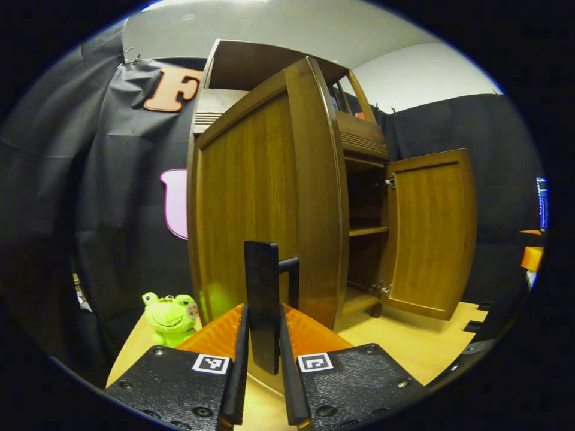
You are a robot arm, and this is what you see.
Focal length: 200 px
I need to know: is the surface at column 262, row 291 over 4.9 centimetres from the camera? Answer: yes
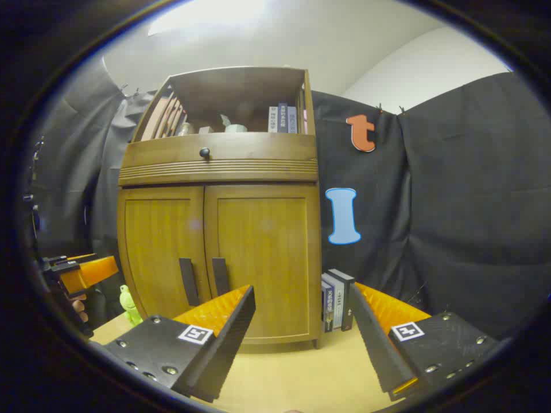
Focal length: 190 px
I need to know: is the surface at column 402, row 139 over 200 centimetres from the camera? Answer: no
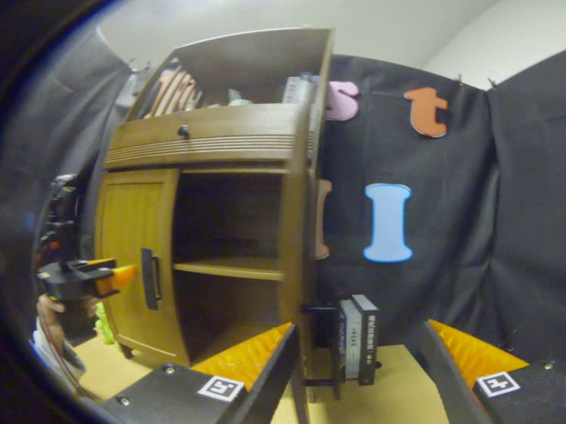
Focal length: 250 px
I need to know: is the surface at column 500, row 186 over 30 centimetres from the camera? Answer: yes
